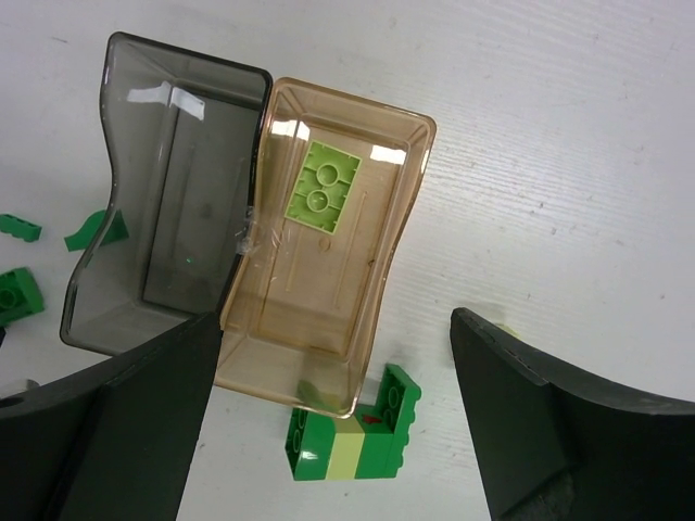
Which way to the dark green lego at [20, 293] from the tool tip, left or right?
Left
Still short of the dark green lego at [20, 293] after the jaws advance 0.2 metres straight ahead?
No
